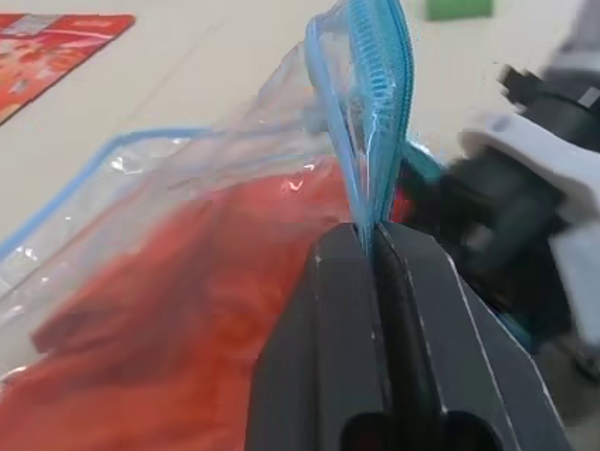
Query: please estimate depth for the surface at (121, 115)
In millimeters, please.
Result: 401 millimeters
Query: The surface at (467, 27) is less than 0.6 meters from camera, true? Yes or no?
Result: yes
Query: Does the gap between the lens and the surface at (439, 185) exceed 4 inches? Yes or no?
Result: yes
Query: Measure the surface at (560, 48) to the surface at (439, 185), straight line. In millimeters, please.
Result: 85 millimeters
